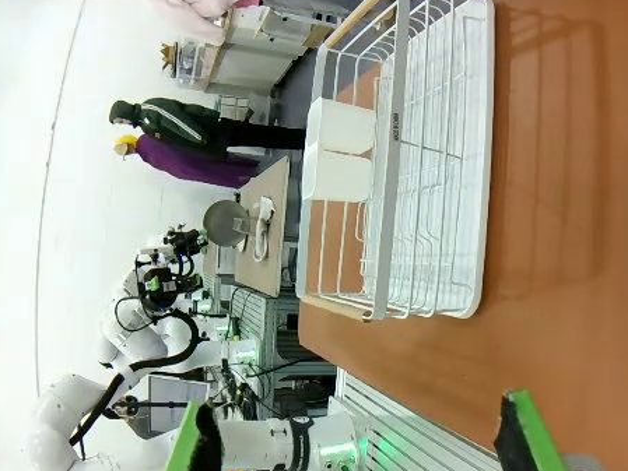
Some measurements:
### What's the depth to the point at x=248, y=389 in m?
~2.15 m.

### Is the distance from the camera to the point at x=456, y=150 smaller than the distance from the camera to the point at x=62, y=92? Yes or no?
Yes.

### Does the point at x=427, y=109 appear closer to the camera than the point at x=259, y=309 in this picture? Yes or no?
Yes.

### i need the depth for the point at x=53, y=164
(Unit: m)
~3.10 m.

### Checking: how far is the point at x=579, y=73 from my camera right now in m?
~0.47 m.

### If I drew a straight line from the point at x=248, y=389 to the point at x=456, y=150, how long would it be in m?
~1.75 m.

